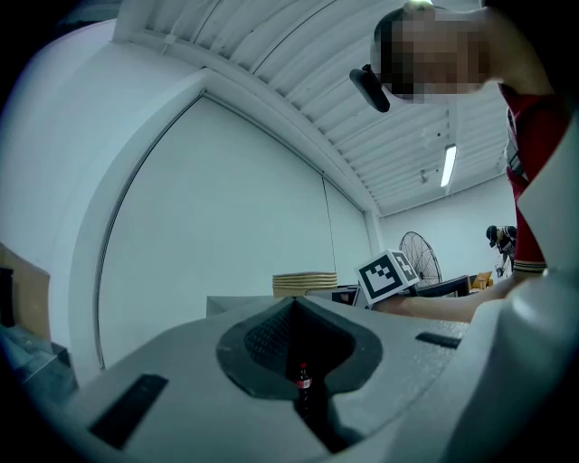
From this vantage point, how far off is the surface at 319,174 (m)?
1.93 metres.
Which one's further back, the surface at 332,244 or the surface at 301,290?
The surface at 332,244.
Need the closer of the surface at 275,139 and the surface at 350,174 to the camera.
The surface at 275,139.
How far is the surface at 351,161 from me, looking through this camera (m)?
2.17 metres.
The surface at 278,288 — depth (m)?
0.34 metres.
